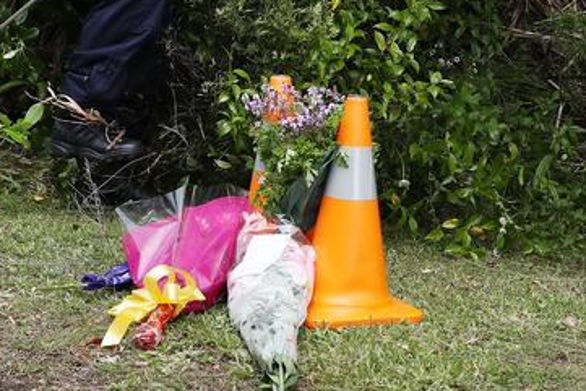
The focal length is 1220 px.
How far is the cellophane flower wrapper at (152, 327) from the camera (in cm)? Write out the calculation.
Edge pixels: (167, 305), (140, 349)
True span ≈ 14.6 cm
Span in the image = √((167 − 140)² + (349 − 305)²) = 52 px
Distance from the camera = focal length × true span / span in the image = 1220 × 14.6 / 52 = 342.5 cm
